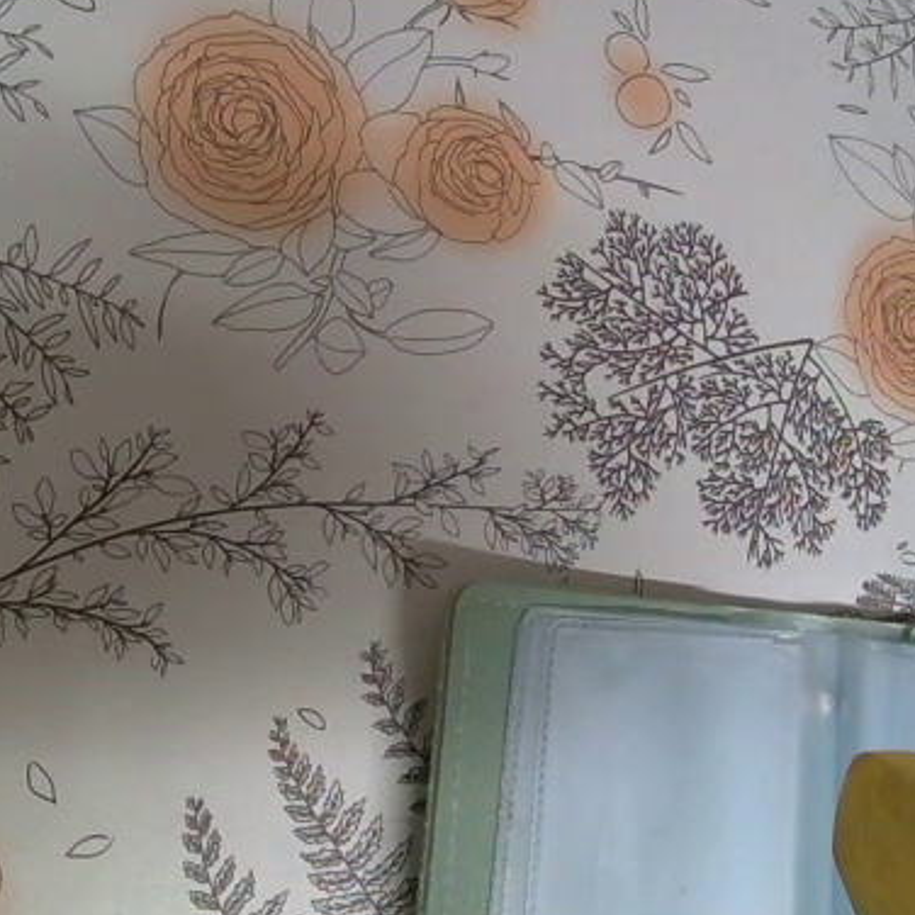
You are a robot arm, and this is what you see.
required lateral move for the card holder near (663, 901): right
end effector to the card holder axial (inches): 1.7
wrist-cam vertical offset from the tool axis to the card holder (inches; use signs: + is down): 2.7
